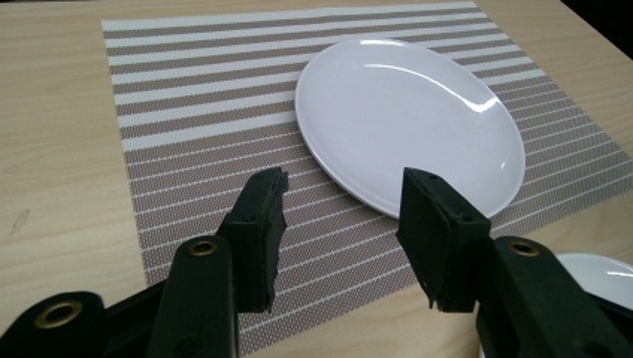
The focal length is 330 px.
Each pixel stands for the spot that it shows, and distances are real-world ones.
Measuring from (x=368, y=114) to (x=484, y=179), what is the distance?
111 mm

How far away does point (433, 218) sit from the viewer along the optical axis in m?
0.081

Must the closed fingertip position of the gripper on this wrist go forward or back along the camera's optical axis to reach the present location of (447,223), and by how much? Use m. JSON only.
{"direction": "back", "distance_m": 0.039}

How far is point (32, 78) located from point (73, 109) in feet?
0.148

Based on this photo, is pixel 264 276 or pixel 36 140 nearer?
pixel 264 276

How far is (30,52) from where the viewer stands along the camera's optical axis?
10.06 inches

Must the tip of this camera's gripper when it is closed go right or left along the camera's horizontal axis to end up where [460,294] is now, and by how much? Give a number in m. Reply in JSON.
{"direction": "right", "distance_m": 0.025}

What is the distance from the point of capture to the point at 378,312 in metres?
0.204

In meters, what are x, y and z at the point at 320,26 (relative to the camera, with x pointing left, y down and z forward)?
(-0.004, -0.164, 0.346)

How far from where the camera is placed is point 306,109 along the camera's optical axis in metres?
0.263

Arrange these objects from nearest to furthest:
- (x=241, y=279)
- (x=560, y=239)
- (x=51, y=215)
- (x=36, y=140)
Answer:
1. (x=241, y=279)
2. (x=51, y=215)
3. (x=36, y=140)
4. (x=560, y=239)

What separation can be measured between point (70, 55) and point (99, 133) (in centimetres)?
8.6

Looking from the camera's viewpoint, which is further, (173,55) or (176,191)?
(173,55)

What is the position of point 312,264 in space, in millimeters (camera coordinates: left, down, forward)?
(3, 56, 211)

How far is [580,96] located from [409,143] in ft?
0.841

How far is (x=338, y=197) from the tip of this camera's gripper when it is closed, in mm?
127

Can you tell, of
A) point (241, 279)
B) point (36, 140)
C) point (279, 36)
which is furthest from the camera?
point (279, 36)

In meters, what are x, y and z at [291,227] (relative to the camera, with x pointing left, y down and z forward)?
(0.017, 0.033, 0.222)

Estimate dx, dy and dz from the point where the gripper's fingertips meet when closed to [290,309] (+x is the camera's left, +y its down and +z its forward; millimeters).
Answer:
(25, 71, 81)

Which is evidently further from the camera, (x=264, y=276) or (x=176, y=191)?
(x=176, y=191)

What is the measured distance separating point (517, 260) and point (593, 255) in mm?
232

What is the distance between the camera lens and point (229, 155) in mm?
241

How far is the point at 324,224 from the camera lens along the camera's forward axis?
22.8 cm

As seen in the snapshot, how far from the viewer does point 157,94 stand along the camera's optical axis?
25.7 centimetres

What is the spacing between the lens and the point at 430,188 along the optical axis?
0.087 m

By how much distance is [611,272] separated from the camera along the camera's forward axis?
231 mm

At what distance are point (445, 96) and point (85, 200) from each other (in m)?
0.310
